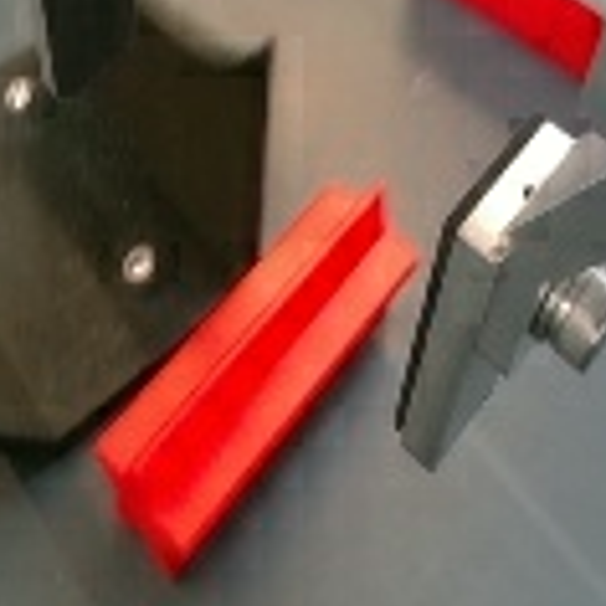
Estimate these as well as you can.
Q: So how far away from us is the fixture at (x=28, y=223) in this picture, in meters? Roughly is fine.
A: The camera is 0.26 m from the fixture at (x=28, y=223).
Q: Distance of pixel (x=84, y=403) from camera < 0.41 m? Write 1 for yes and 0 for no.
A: 1
